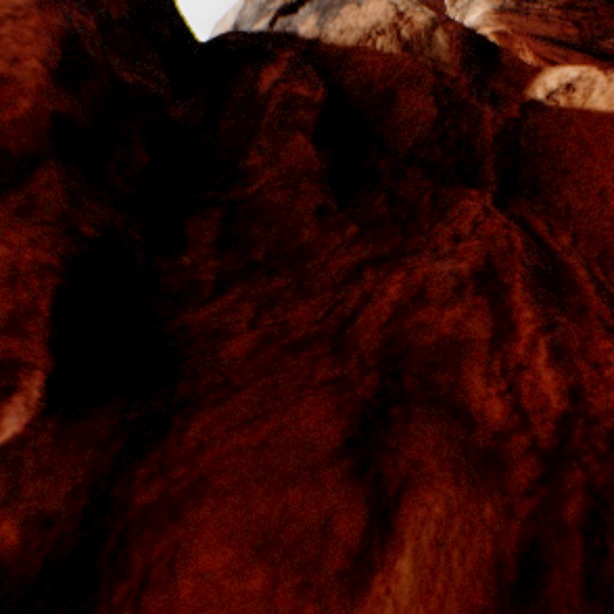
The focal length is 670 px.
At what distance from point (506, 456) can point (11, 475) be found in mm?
2004

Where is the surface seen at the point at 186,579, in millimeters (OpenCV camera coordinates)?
(-367, 864, 2145)

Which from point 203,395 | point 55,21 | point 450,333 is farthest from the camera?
point 55,21

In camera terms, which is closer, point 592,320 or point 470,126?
point 592,320

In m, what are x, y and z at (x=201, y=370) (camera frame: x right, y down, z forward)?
(-0.47, 0.31, 3.25)

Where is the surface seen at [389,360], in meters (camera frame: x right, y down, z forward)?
(0.43, 0.27, 3.33)

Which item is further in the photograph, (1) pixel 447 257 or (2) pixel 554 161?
(2) pixel 554 161

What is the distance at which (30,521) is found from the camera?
248 cm

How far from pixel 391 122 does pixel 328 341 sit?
3130 mm

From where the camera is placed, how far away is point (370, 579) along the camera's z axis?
233cm

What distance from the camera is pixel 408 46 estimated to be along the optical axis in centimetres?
656

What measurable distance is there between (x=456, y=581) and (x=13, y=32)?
3446 mm

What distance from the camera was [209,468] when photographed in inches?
98.1

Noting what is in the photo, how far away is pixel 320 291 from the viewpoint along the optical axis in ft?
13.1

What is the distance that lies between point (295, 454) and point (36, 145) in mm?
2123

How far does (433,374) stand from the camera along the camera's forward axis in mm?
3236

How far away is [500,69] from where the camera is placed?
6407 millimetres

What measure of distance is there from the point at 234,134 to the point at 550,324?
9.77 feet

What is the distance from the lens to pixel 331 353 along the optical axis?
3308 millimetres

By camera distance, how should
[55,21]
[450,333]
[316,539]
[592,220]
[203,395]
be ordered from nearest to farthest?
1. [316,539]
2. [203,395]
3. [450,333]
4. [55,21]
5. [592,220]

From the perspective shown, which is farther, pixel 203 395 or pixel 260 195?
pixel 260 195

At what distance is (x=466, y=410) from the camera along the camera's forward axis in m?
3.05

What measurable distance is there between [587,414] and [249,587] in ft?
6.01
